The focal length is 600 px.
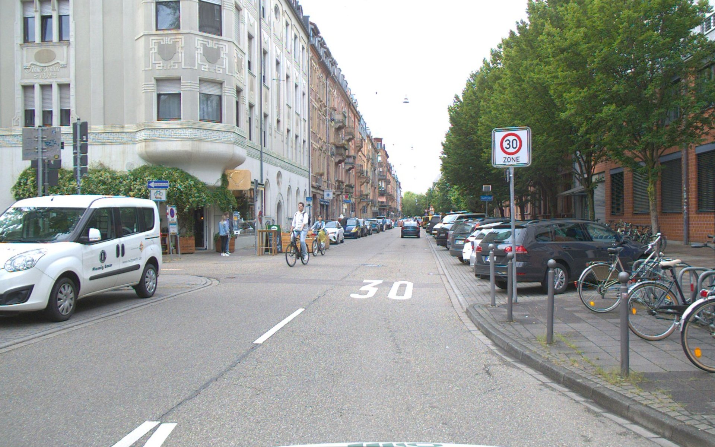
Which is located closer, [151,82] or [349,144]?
[151,82]

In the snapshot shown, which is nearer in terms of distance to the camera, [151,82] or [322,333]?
[322,333]

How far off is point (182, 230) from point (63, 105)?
7.66 m

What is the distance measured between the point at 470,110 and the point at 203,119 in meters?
22.2

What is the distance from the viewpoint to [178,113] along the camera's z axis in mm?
26100

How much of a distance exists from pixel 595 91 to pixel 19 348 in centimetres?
1825

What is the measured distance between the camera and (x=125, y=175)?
86.5ft

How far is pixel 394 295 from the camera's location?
41.3ft

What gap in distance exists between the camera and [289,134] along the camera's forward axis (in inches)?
1676

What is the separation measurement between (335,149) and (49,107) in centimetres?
3897

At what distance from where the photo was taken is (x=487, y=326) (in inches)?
332

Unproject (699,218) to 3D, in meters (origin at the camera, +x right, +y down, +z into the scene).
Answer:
(13.33, -0.06, 23.82)

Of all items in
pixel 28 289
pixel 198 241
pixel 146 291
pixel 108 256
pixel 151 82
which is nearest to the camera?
pixel 28 289

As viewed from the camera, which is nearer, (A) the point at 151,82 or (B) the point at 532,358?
(B) the point at 532,358

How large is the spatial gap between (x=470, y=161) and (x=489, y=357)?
38580 millimetres

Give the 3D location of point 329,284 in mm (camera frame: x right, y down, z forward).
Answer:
(-853, 1521, 14907)

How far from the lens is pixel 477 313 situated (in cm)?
945

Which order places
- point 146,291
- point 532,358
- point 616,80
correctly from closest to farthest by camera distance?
point 532,358 → point 146,291 → point 616,80

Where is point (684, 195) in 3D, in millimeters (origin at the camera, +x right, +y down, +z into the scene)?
(13249, -942, 24817)

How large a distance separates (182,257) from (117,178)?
451 centimetres

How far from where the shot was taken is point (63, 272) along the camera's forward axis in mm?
8743

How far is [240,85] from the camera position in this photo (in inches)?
1095

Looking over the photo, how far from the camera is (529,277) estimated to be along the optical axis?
12039mm
